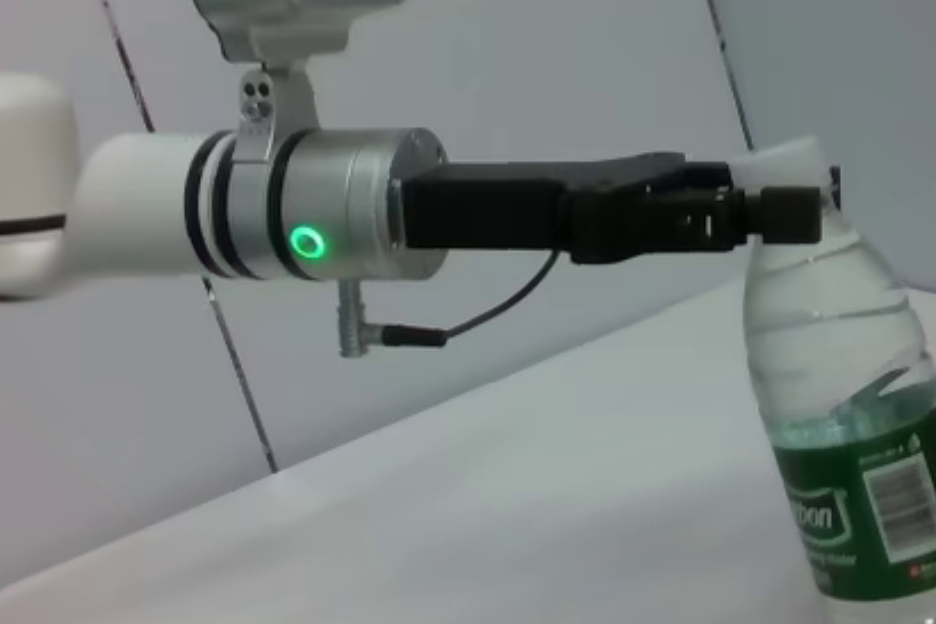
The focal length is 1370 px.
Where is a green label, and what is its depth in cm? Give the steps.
Position in the image: (887, 520)
Opposite edges: (863, 442), (909, 594)
Apparent size = √((909 - 863)² + (594 - 442)²) = 159 px
Real size ≈ 5.2 cm
Depth = focal length · real size / apparent size = 1370 · 5.2 / 159 = 44.8 cm
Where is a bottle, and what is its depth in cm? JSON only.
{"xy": [846, 383], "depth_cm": 44.5}
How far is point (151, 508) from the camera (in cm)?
90.1
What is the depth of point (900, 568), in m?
0.447
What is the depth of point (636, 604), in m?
0.601
